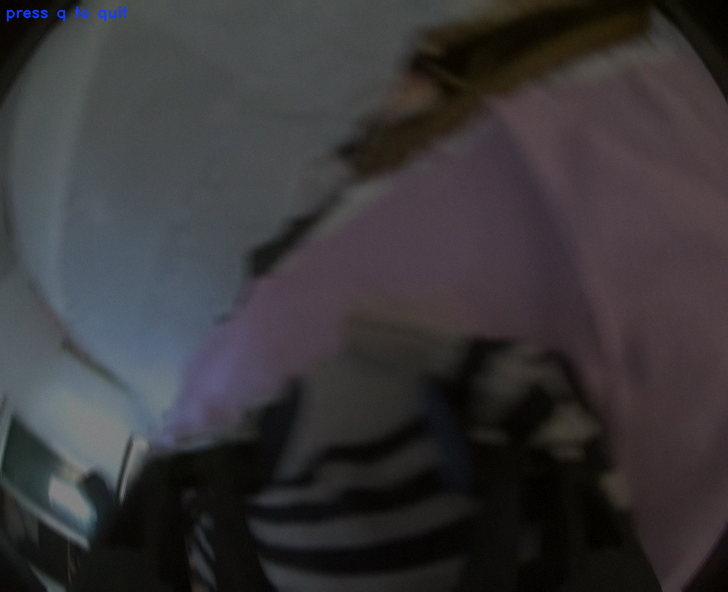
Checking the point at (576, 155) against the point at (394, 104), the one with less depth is the point at (576, 155).
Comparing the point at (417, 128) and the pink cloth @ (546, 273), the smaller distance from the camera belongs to the pink cloth @ (546, 273).
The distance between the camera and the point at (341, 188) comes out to 37.8 centimetres.
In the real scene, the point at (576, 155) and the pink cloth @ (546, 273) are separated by 6.3 centimetres, point to point.
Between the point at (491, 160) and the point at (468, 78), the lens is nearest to the point at (491, 160).
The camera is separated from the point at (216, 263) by 51.0 centimetres.
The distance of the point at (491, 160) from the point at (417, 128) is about 22.0 centimetres.
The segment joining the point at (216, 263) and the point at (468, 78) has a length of 54.1 centimetres.
